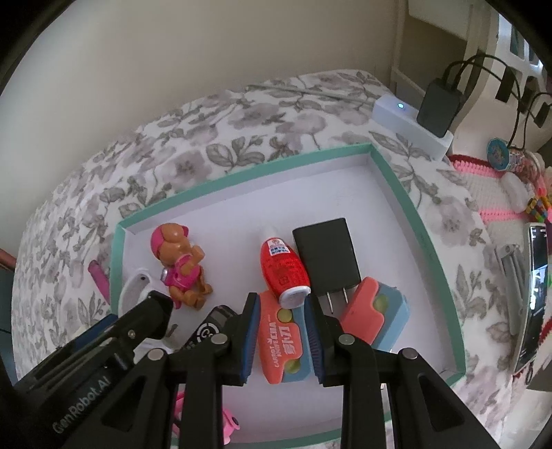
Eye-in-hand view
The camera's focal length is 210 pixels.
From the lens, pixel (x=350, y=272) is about 0.14 meters away.
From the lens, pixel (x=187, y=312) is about 0.17 meters away.
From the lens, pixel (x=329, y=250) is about 0.15 meters away.
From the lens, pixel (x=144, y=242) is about 0.21 meters away.
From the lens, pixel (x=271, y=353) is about 0.13 meters away.
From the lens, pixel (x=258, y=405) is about 0.14 meters away.
